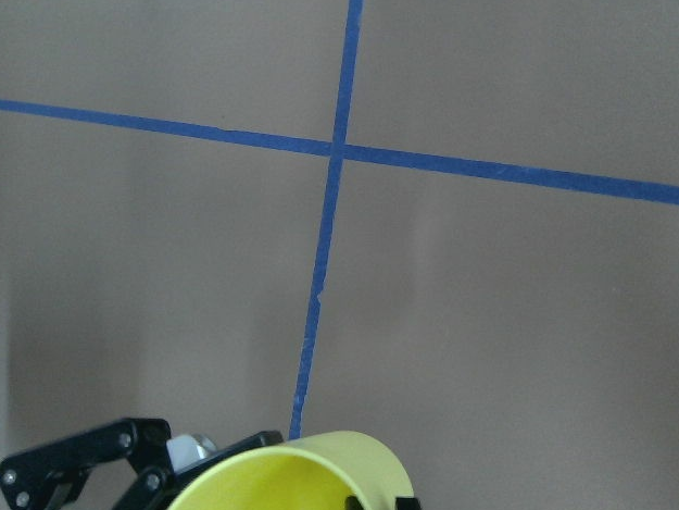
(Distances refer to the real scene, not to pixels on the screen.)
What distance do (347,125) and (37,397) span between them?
0.417m

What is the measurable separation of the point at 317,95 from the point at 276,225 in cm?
9.7

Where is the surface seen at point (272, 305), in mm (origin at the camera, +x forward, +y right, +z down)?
(376, -51, 38)

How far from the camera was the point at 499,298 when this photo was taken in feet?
1.010

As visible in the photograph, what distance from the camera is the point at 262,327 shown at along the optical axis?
0.382m

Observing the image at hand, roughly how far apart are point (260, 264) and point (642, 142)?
0.842 feet

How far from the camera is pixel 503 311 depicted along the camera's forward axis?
1.009 ft

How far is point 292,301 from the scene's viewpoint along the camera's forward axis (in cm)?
36.9

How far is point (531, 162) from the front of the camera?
29.3 cm

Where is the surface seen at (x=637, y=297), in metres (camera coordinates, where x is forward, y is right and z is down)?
(0.278, 0.165, 0.024)

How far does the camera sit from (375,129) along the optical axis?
330 millimetres

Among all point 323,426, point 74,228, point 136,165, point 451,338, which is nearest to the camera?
point 451,338

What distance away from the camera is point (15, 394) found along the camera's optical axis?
1.687 ft

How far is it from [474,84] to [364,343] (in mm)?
182

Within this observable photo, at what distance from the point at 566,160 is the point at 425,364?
15.3 centimetres

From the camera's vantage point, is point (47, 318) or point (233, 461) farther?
point (47, 318)

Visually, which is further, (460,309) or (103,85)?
(103,85)

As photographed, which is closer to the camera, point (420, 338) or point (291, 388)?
point (420, 338)

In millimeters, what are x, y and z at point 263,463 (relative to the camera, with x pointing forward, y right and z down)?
(187, -28, 78)

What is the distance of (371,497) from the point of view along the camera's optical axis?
15.1 centimetres

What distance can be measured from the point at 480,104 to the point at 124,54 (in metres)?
0.294

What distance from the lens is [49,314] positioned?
1.581 feet

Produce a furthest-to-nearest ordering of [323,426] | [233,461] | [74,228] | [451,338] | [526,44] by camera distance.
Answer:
[74,228]
[323,426]
[451,338]
[526,44]
[233,461]
